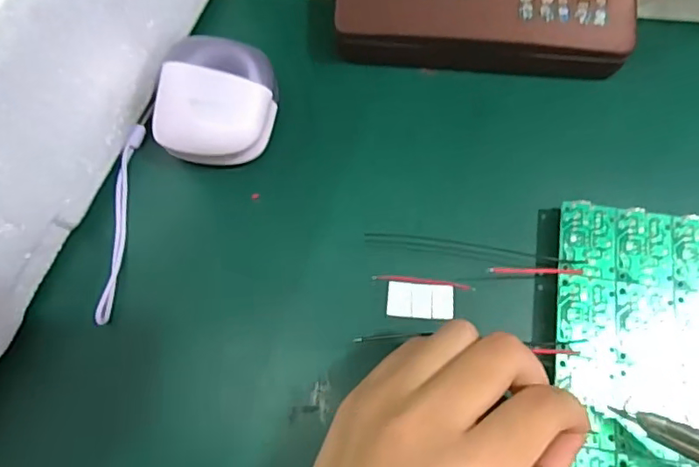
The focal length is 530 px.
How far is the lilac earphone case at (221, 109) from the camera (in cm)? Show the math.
Edge pixels: (215, 36), (215, 166)
Physical size ≈ 6.4 cm
Apparent size = 166 − 36 = 130 px
Distance = focal length × physical size ÷ apparent size = 530 × 6.4 ÷ 130 = 26.1 cm
